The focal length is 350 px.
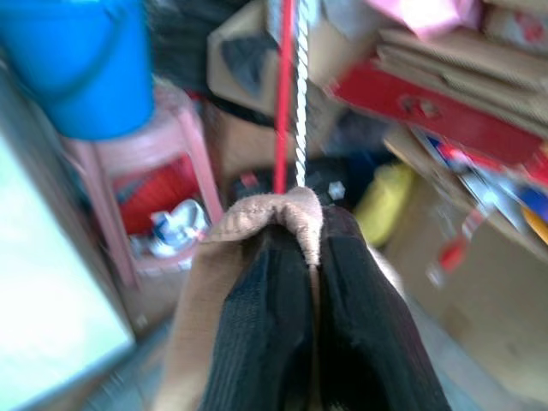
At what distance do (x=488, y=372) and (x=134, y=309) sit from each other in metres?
0.897

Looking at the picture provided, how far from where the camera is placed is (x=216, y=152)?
40.08 inches

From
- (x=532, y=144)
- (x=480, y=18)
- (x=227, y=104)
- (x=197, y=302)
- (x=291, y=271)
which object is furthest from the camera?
(x=227, y=104)

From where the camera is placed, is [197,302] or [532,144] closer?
[197,302]

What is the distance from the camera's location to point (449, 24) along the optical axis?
20.78 inches

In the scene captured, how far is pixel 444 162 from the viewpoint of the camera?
0.491 meters

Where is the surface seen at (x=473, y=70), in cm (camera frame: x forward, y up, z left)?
(46.4, 17.1, -27.2)

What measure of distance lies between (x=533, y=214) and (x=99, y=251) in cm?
85.1

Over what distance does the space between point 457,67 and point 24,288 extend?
733 millimetres

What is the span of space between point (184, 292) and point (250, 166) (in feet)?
3.002

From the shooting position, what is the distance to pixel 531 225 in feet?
1.419

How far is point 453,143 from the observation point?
0.433 meters

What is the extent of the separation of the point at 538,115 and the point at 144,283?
932mm

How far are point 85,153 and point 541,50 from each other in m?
0.808

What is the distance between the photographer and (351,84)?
56.6 cm

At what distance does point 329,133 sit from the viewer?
0.961 metres

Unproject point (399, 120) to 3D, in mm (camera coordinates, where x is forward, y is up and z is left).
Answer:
(488, 110, -180)

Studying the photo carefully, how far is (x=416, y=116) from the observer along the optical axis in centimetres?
47.6

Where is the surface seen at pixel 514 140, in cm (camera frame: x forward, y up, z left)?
(41.4, 6.9, -29.1)

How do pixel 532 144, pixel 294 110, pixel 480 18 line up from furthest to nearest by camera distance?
1. pixel 294 110
2. pixel 480 18
3. pixel 532 144

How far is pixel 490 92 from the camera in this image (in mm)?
440

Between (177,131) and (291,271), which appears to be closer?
(291,271)

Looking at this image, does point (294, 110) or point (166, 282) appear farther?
point (166, 282)
